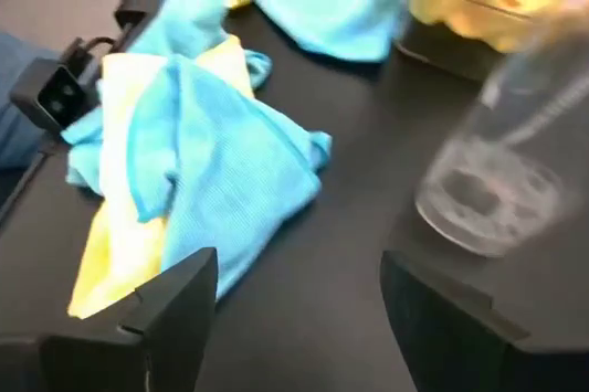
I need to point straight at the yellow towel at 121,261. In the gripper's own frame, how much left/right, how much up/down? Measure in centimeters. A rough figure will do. 10 cm left, 5 cm down
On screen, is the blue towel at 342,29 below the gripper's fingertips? no
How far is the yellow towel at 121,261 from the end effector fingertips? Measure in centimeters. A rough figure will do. 15 cm
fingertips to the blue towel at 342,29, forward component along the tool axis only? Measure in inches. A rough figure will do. 11 in
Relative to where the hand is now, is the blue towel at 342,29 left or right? right
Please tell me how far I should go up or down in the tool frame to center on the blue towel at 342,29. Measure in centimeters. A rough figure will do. 9 cm up
